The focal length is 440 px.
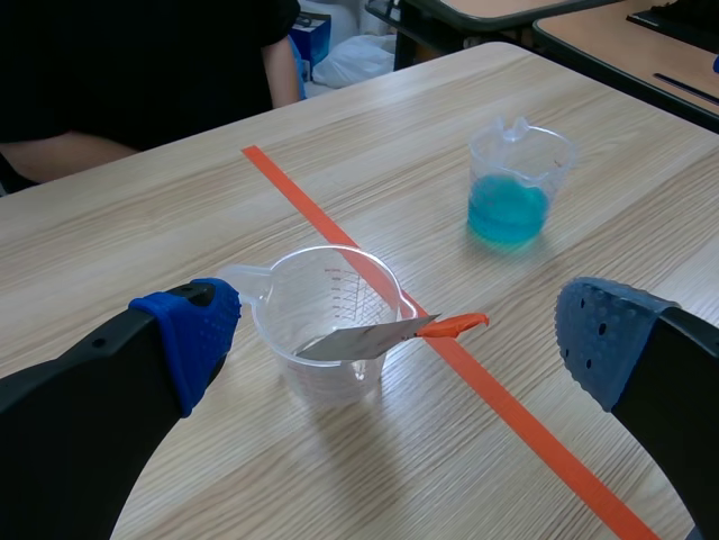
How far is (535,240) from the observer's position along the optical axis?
441 millimetres

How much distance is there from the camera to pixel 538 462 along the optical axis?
299 mm

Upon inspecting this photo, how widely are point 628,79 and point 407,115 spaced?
0.418 meters

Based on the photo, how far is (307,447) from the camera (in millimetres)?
301

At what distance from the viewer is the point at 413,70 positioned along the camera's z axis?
2.229 feet

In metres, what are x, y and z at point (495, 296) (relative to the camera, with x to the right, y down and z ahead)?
(0.118, 0.016, 0.392)

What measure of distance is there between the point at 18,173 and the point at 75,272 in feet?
1.028

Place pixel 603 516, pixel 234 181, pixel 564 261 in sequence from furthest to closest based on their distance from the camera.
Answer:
pixel 234 181 → pixel 564 261 → pixel 603 516

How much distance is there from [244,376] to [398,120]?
1.306ft

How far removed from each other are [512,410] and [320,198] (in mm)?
281

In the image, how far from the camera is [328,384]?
277 mm

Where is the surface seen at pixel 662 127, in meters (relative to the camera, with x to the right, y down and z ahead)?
(0.412, -0.208, 0.601)

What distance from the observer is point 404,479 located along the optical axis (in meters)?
0.289

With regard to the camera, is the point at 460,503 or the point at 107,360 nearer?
the point at 107,360

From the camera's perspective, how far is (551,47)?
0.844 meters

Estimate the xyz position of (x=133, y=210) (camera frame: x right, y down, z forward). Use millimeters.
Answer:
(-235, -69, 449)

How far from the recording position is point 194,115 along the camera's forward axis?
646 mm

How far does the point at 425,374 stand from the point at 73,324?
0.287 metres

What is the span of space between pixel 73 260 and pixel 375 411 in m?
0.309

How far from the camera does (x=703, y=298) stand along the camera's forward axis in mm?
402

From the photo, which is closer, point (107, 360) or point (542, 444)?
point (107, 360)

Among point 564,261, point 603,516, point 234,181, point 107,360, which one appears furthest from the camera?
point 234,181

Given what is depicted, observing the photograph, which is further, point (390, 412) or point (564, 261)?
point (564, 261)
